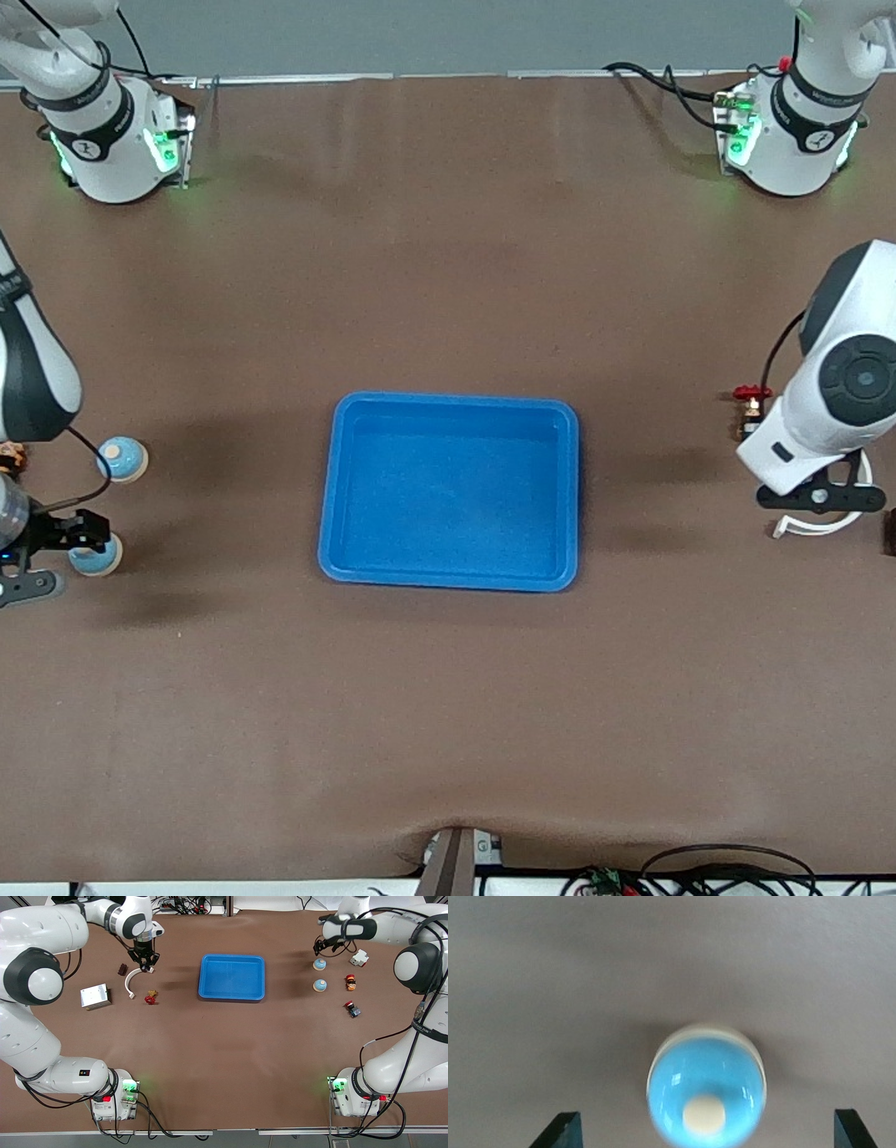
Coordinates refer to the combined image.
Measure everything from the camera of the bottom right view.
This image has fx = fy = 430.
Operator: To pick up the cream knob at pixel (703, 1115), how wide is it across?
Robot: 1.8 centimeters.
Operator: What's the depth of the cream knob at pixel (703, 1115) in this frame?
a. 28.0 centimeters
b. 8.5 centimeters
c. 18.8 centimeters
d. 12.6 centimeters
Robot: c
